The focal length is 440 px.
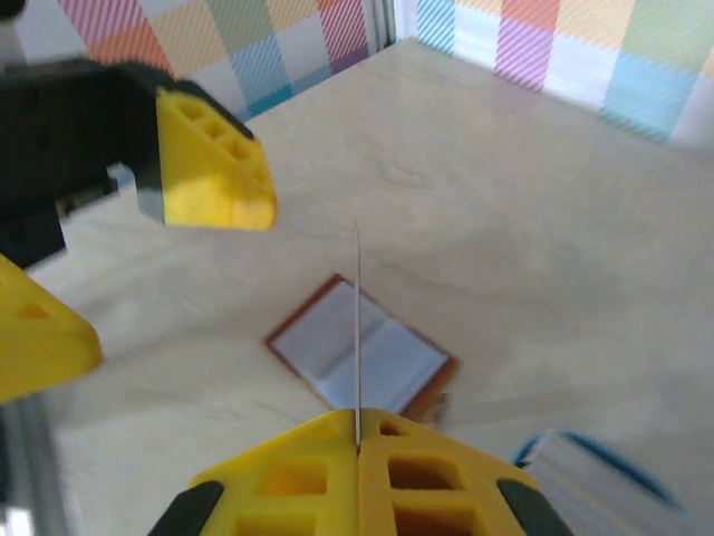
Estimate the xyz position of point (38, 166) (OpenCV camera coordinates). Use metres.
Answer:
(-0.115, -0.037, 0.159)

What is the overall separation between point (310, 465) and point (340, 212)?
465 millimetres

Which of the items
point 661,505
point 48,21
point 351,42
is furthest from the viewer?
point 351,42

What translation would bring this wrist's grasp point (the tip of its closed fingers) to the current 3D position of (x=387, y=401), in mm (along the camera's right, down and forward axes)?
(28, 74, 270)

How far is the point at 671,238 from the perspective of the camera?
0.421m

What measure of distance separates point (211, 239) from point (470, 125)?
36.9cm

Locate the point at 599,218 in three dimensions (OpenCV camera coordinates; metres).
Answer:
(0.257, -0.053, 0.452)

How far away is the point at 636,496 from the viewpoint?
9.86 inches

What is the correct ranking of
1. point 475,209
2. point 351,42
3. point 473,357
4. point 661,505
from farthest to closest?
point 351,42 → point 475,209 → point 473,357 → point 661,505

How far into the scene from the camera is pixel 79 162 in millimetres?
173

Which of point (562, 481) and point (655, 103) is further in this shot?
point (655, 103)

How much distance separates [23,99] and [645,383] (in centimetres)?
42.2

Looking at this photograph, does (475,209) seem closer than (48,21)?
Yes

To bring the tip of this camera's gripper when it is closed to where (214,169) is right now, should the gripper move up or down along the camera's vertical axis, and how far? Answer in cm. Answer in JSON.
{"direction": "up", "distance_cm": 7.4}

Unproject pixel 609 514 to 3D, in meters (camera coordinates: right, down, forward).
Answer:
(0.147, 0.140, 0.248)

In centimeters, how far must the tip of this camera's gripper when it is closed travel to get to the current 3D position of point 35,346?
7.6

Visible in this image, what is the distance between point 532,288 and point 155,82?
0.360m

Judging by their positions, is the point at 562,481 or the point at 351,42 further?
the point at 351,42

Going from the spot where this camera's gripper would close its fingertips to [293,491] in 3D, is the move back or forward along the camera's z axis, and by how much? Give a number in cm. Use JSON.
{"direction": "back", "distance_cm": 1.9}

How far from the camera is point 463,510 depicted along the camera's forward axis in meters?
0.058

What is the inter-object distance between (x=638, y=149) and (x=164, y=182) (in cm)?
53.1

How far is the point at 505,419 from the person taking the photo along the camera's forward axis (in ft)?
1.136

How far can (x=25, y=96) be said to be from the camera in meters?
0.145

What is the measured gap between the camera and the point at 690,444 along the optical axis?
1.027 feet

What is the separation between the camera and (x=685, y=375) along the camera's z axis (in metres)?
0.342

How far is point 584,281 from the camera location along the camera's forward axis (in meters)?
0.410

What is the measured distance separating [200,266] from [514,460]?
0.382 metres
